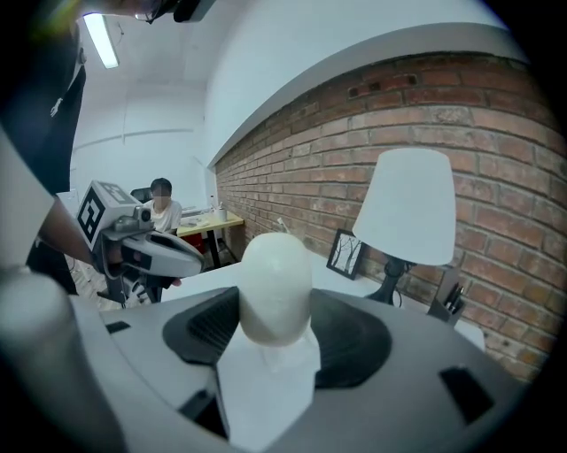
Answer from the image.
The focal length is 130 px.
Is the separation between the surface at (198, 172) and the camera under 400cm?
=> Yes
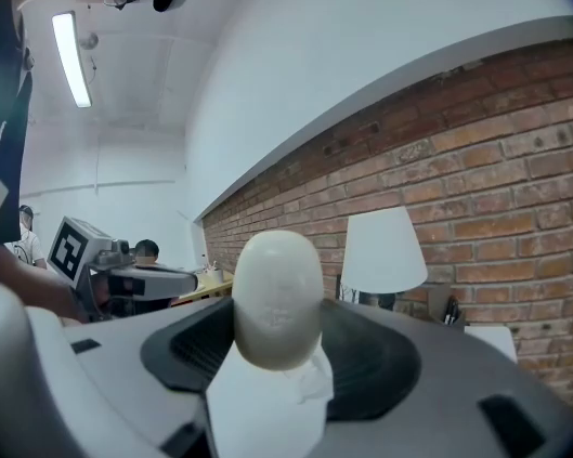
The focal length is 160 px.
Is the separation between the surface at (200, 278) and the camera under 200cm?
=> Yes
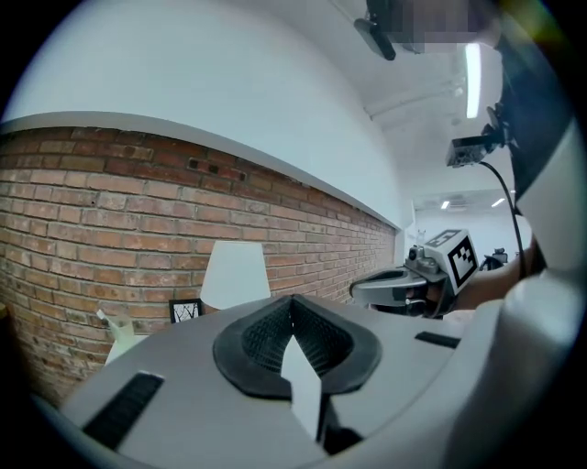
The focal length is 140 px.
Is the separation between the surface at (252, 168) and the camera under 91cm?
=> Yes
